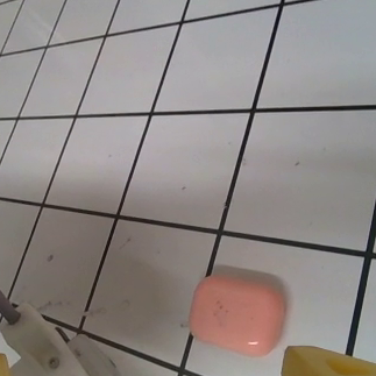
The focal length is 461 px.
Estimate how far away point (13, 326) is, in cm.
23.5
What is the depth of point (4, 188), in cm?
51.0
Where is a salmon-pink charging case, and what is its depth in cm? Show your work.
Location: (237, 314)
Endpoints: (190, 306), (282, 325)
Apparent size = √((282 - 190)² + (325 - 306)²) = 94 px
Real size ≈ 5.8 cm
Distance from the camera = focal length × real size / apparent size = 461 × 5.8 / 94 = 28.4 cm
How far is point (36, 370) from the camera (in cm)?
22.9
